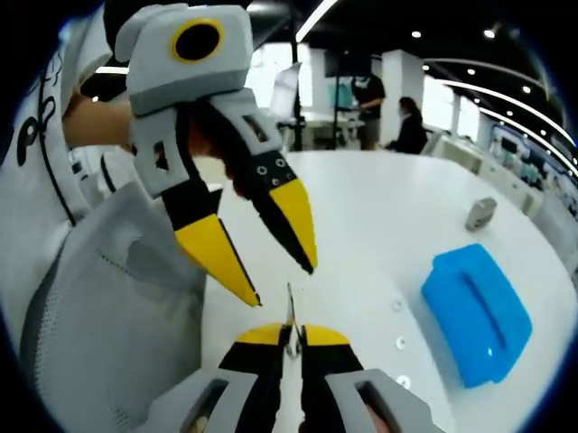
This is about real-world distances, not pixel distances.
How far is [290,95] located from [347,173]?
393mm

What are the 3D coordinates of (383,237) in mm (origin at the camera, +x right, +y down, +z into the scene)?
(144, 13, 275)

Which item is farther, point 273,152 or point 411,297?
point 411,297

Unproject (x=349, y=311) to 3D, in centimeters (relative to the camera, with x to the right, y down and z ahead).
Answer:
(6.1, 8.7, 18.3)

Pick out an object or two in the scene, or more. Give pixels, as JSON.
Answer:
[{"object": "thin metal tweezers", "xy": [290, 312]}]

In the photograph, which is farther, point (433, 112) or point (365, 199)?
point (433, 112)

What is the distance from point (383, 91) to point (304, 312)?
2.53m

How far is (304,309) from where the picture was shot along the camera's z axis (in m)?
0.19

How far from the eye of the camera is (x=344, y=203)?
357mm

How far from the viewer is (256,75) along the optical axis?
9.577 ft

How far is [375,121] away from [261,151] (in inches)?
97.83

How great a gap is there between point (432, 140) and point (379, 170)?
5.077 feet

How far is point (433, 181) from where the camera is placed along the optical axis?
471 millimetres

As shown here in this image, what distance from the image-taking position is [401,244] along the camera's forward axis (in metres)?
0.26

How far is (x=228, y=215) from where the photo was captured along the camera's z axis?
1.102 ft

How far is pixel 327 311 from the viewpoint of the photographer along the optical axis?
7.30 inches

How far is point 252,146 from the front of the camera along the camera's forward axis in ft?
0.30
